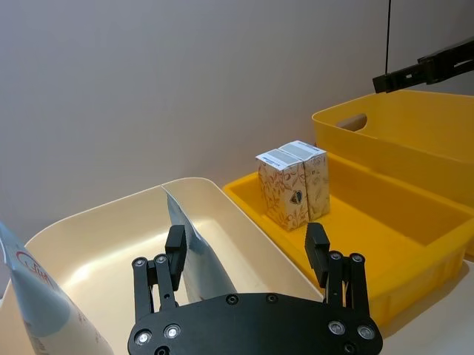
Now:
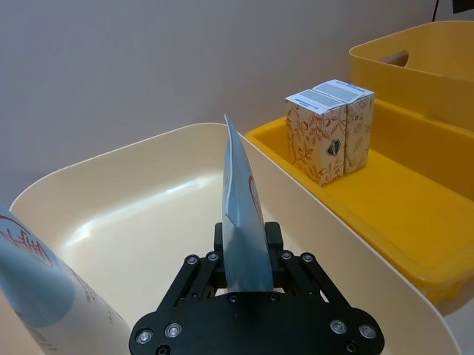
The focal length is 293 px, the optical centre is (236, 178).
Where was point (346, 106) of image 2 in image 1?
[303, 163]
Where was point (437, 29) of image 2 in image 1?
[386, 98]
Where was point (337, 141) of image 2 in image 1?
[299, 192]
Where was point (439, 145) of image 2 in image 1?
[384, 194]
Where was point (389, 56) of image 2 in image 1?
[348, 119]
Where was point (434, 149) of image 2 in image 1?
[381, 197]
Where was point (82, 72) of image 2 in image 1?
[89, 139]
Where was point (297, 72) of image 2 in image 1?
[269, 133]
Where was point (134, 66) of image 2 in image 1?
[131, 133]
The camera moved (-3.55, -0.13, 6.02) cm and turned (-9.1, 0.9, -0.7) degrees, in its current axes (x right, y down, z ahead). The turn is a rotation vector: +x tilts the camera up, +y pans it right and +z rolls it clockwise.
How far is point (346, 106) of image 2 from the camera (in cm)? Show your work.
In image 1: (303, 163)
Lens distortion: small
Without the rotation = (303, 163) rotated by (9.1, -0.9, 0.7) degrees = (300, 117)
Parallax in x = 300 - 346 = -46 px
Pixels from centre = 300 - 236 = 64 px
Depth = (focal length * move right - pixels from centre * move ahead) / parallax = (293 * (-3.55) - 64 * 6.02) / (-46) = (-1040.15 - 385.28) / (-46) = -1425.43 / (-46) = 31.0 cm
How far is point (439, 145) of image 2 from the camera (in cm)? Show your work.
In image 1: (384, 194)
Lens distortion: small
Without the rotation = (384, 194) rotated by (9.1, -0.9, 0.7) degrees = (379, 149)
Parallax in x = 379 - 439 = -60 px
Pixels from centre = 379 - 236 = 143 px
Depth = (focal length * move right - pixels from centre * move ahead) / parallax = (293 * (-3.55) - 143 * 6.02) / (-60) = (-1040.15 - 860.86) / (-60) = -1901.01 / (-60) = 31.7 cm
